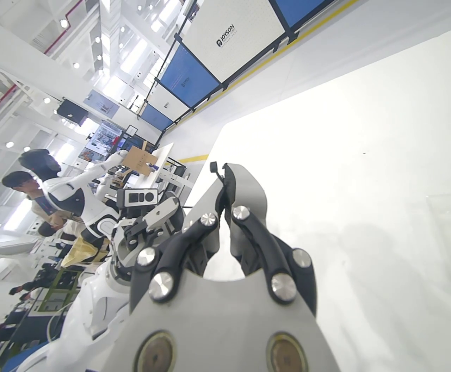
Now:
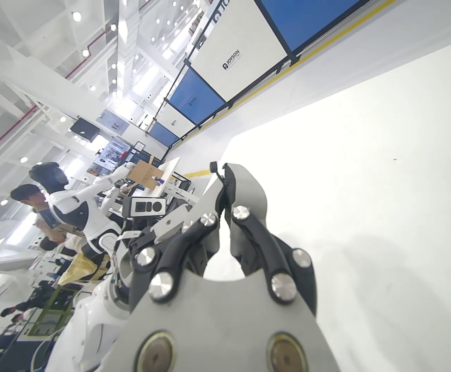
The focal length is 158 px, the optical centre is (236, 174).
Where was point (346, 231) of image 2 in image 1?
[318, 218]
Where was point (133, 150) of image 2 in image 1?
[125, 135]
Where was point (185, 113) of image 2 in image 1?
[178, 94]
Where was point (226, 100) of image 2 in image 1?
[220, 81]
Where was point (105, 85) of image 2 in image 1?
[90, 62]
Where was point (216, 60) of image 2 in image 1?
[209, 35]
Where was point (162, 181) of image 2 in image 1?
[156, 168]
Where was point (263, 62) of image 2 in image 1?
[259, 39]
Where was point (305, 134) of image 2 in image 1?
[292, 126]
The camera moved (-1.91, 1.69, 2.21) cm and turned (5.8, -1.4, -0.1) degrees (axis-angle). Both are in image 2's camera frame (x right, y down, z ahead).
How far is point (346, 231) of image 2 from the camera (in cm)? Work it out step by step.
Match in image 1: (318, 218)
Lens distortion: small
Corrected for the turn = (318, 218) rotated by (-5.8, 1.4, 0.1) degrees = (326, 237)
Disparity in x = 326 - 346 = -20 px
Pixels from centre = 326 - 236 = 90 px
Depth = (focal length · move right - pixels from centre · move ahead) / disparity = (158 · (-1.91) - 90 · 2.21) / (-20) = (-301.78 - 198.9) / (-20) = -500.68 / (-20) = 25.0 cm
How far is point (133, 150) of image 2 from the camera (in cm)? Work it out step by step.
Match in image 1: (125, 135)
Lens distortion: small
Corrected for the turn = (125, 135) rotated by (-5.8, 1.4, 0.1) degrees = (133, 152)
Disparity in y = 152 - 150 = 2 px, too small to triangulate
Depth ≈ 423.6 cm
